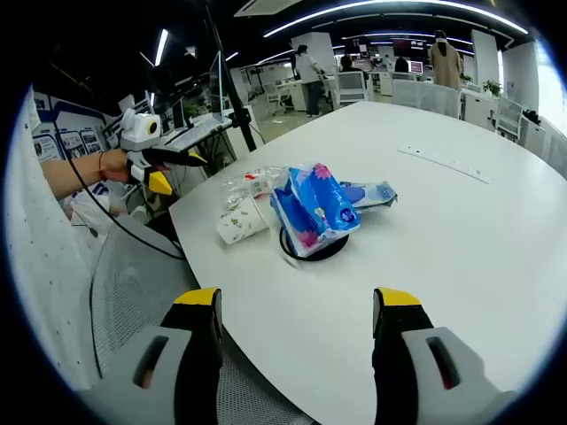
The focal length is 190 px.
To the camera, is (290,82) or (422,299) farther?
(290,82)

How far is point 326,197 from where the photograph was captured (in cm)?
28.2

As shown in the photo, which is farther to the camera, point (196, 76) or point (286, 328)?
point (196, 76)

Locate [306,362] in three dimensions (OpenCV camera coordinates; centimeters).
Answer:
(1.4, 18.4, 16.1)

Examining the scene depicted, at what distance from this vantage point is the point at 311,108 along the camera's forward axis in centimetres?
353.1

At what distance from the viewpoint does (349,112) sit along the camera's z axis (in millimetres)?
838

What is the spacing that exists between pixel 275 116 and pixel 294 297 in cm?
468.7

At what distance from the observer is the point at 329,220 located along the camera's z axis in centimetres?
26.5

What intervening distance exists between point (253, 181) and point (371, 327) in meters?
0.348

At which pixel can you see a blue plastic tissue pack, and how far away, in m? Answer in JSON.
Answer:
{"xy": [315, 209], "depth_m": 0.277}

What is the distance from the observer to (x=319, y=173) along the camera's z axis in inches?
12.24

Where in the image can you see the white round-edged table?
[461,230]

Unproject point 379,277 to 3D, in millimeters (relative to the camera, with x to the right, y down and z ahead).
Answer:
(118, 98, 224)

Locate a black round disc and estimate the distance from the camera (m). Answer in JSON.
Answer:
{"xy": [330, 251], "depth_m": 0.269}

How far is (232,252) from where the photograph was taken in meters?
0.319

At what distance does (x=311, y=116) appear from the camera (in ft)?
11.847

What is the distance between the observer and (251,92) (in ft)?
14.689

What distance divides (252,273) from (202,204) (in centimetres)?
29.3

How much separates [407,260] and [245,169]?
1.633 feet

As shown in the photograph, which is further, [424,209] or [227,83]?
[227,83]

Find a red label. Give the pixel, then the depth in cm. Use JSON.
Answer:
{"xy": [252, 182], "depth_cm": 39.6}
